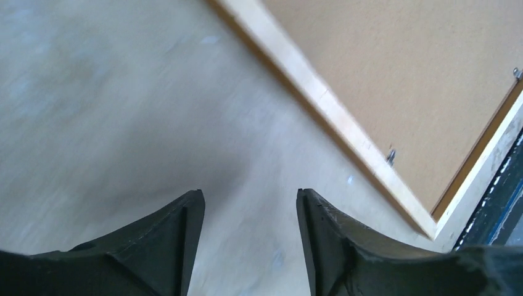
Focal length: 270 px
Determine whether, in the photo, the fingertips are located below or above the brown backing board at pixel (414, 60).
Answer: below
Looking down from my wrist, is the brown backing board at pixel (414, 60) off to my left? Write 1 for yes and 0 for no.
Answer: 0
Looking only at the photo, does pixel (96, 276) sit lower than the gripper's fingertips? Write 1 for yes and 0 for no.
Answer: 1
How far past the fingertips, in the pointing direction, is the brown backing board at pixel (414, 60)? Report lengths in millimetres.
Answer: 117 mm
